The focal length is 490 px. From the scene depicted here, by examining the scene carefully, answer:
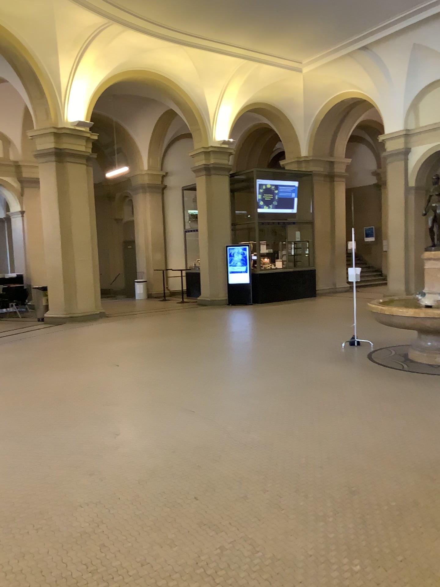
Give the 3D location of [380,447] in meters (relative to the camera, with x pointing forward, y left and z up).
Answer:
(3.86, -1.28, -1.27)

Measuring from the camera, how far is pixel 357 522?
9.28 ft

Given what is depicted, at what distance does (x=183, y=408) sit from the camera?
4.92 metres

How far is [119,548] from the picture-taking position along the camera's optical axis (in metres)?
2.67

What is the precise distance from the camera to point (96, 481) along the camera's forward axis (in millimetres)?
3439

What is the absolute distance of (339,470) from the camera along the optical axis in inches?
138

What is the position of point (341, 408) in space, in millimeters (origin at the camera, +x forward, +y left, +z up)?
(4762, -1196, -1183)

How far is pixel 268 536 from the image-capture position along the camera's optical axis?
273cm

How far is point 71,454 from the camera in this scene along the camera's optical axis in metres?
3.92

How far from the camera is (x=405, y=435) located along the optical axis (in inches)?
160

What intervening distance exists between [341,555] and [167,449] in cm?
176

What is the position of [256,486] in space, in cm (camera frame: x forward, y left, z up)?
(330, -25, -135)

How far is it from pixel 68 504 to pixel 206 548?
1027 mm

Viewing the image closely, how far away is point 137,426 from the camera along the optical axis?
4.47 meters
